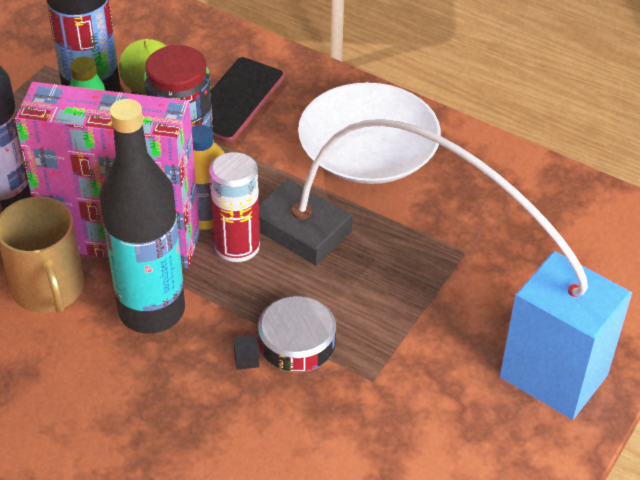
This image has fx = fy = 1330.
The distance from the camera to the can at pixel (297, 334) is 143 cm.
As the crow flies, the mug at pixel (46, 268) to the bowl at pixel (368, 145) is 46 cm.
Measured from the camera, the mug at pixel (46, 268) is 142 cm away.
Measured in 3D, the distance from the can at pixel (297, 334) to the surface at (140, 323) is 18 cm.
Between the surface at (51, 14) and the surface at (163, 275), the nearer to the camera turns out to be the surface at (163, 275).
